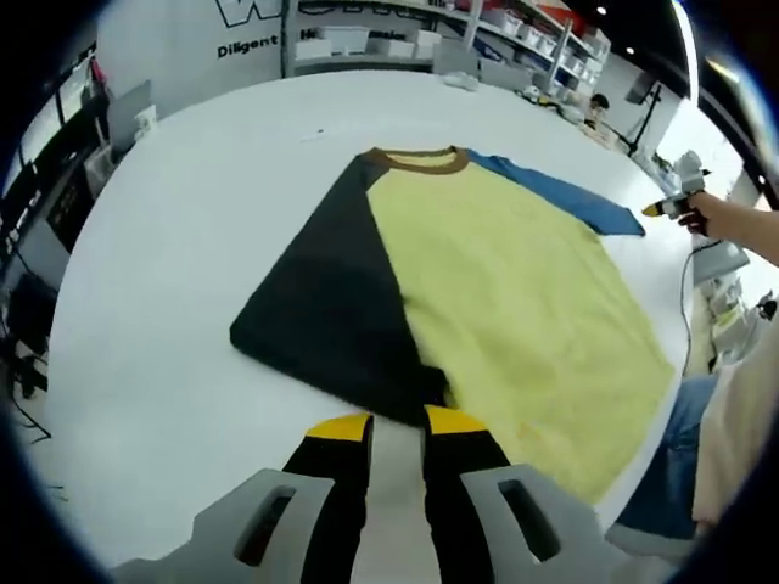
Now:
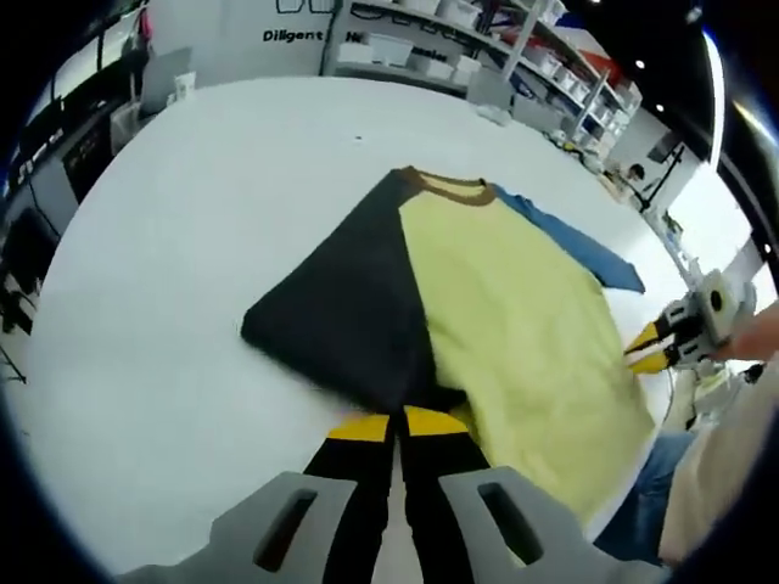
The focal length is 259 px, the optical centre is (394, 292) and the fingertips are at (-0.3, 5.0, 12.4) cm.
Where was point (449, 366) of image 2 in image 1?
[430, 343]
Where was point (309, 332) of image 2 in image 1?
[290, 334]
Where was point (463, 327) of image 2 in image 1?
[443, 300]
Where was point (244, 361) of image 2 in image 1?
[238, 373]
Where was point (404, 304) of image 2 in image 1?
[379, 287]
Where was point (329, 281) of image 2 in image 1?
[303, 278]
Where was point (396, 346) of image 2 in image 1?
[373, 331]
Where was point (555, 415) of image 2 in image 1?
[560, 379]
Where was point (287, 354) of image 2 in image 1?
[276, 359]
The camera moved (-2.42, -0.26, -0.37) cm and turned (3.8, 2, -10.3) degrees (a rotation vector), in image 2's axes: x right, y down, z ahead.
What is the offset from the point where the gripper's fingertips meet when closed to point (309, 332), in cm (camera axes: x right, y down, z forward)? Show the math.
In image 1: (290, 334)
Lens distortion: too large to triangulate
Depth by eye ≈ 14.9 cm
Right of the camera ≈ -5.1 cm
Down from the camera ≈ 2.4 cm
From the fingertips = (right, down, depth) - fingertips = (-5.1, 2.4, 14.9) - (-0.3, 5.0, 12.4) = (-4.8, -2.6, 2.5) cm
If I closed now, would that point be between the fingertips? no
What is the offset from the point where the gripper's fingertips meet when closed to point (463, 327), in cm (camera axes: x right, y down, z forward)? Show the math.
In image 1: (443, 300)
Lens distortion: small
Corrected for the turn = (443, 300) rotated by (-3.8, -2, 10.3) degrees = (430, 325)
Disparity in x = 430 - 463 = -33 px
Pixels from centre = 430 - 394 = 36 px
Depth = (focal length · move right - pixels from centre · move ahead) / disparity = (259 · (-2.42) - 36 · (-0.37)) / (-33) = (-626.78 - (-13.32)) / (-33) = -613.46 / (-33) = 18.6 cm
Right of the camera ≈ 5.1 cm
Down from the camera ≈ 2.6 cm
From the fingertips = (right, down, depth) - fingertips = (5.1, 2.6, 18.6) - (-0.3, 5.0, 12.4) = (5.4, -2.4, 6.2) cm
If I closed now, would that point be between the fingertips? no
